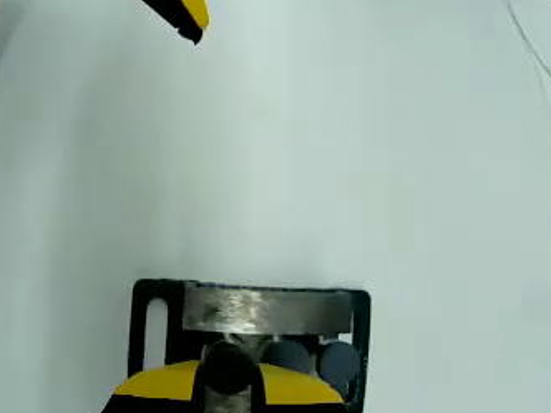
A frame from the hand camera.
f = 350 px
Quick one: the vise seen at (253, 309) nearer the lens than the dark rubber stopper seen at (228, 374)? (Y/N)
N.
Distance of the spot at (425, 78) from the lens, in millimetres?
267 mm.
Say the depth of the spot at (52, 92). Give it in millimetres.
195 mm.
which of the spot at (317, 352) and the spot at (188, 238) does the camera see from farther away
The spot at (188, 238).
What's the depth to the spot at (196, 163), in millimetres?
205 mm.
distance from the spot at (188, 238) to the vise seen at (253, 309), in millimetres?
65 mm.
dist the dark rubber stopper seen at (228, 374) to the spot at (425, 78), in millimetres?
269 mm.
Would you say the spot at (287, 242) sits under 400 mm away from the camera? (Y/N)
Y.
